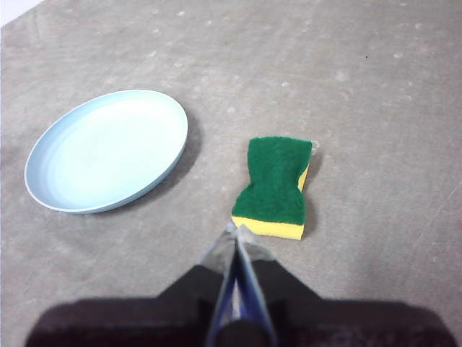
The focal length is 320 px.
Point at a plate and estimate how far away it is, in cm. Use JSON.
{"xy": [114, 146], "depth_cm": 42.2}
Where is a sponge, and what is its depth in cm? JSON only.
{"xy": [270, 206], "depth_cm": 29.4}
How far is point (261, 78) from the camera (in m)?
0.472
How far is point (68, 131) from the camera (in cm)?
44.0
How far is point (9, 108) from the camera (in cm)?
52.9
